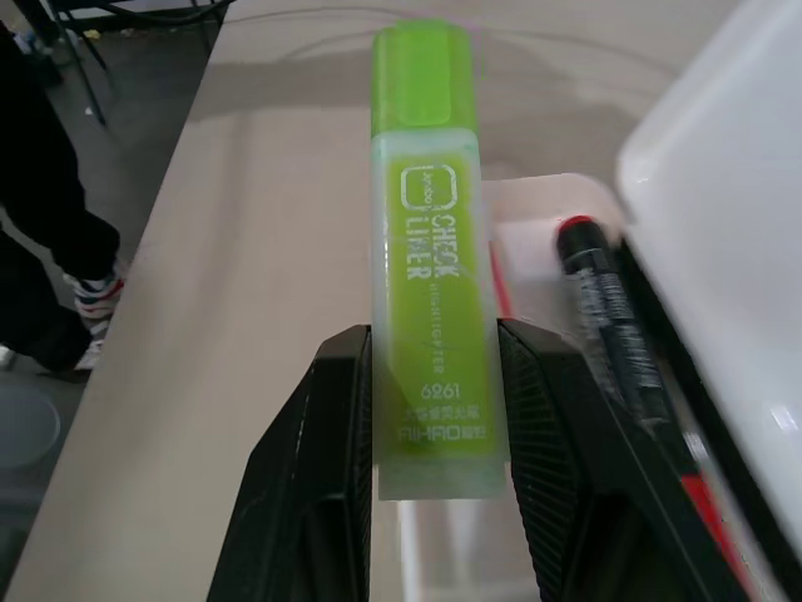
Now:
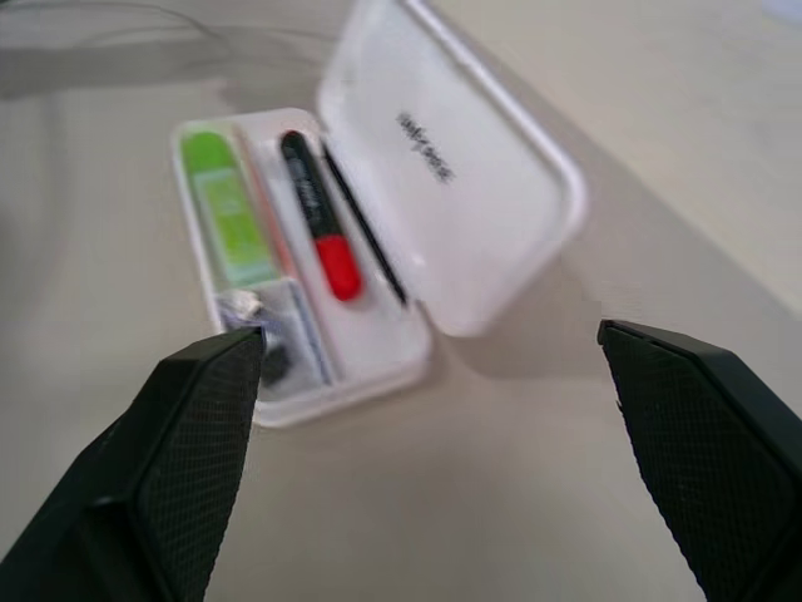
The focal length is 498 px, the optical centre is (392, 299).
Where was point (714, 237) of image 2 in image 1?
out of view
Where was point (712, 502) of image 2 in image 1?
on the gripper
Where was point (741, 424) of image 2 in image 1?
on the gripper
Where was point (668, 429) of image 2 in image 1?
on the gripper
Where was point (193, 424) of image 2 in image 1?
on the gripper
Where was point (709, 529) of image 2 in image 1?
on the gripper
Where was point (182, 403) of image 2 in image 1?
on the gripper
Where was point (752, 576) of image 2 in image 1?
on the gripper
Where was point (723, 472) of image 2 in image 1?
on the gripper
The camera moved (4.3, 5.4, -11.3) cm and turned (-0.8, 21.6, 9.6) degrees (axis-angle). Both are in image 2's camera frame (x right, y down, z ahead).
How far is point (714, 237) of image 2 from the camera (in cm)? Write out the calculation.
Match in image 1: out of view, so can't triangulate
Estimated depth ~ 32.3 cm
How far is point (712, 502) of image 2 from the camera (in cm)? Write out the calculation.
Match in image 1: it moves with the camera, so can't triangulate
Estimated depth ~ 6.7 cm
